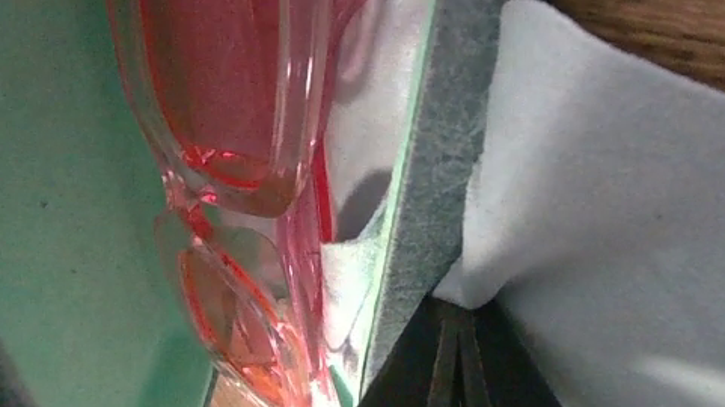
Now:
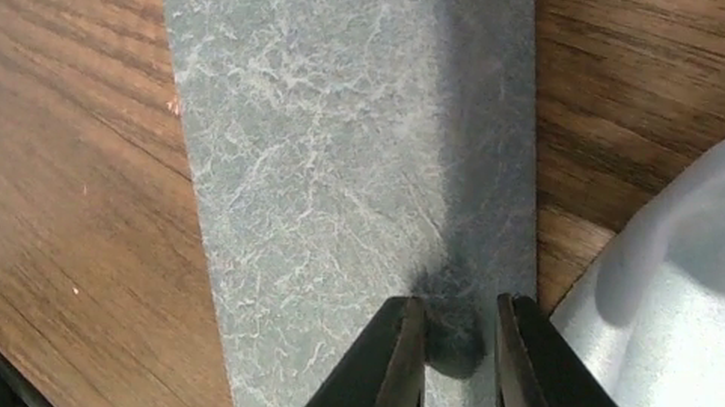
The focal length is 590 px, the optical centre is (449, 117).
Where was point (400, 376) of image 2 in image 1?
on the gripper
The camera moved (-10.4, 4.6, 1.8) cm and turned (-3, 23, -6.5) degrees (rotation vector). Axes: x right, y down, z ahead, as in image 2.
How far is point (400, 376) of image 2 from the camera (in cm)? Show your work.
In image 1: it moves with the camera, so can't triangulate
Depth by eye ≈ 7.3 cm
